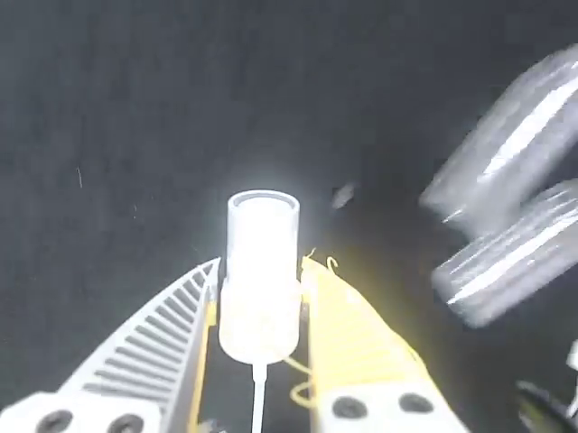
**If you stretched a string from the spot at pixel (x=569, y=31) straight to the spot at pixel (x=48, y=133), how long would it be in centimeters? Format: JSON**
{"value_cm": 29.1}

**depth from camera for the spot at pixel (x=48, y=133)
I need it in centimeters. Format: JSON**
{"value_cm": 22.7}

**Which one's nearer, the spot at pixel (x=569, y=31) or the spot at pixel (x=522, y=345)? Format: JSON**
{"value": "spot at pixel (x=569, y=31)"}

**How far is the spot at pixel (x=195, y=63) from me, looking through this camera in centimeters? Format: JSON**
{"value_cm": 22.0}

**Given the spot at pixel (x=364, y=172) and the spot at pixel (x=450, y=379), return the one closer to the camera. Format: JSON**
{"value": "spot at pixel (x=364, y=172)"}

